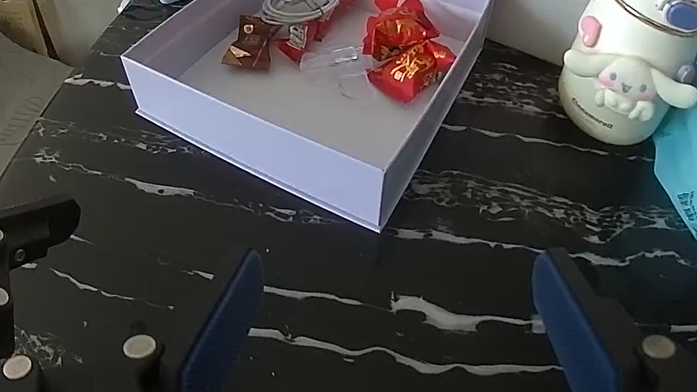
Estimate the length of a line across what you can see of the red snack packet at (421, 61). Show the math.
Real size ≈ 6.1 cm
Endpoints: (382, 91), (443, 46)
Apparent size = √((443 - 382)² + (91 - 46)²) = 76 px
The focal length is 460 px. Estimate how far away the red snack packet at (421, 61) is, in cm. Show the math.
Distance = focal length × real size / apparent size = 460 × 6.1 / 76 = 36.9 cm
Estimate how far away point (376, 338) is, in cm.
23.8
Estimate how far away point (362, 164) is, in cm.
24.8
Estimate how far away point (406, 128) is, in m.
0.348
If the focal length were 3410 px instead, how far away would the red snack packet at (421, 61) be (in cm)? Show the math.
Distance = focal length × real size / apparent size = 3410 × 6.1 / 76 = 273.7 cm
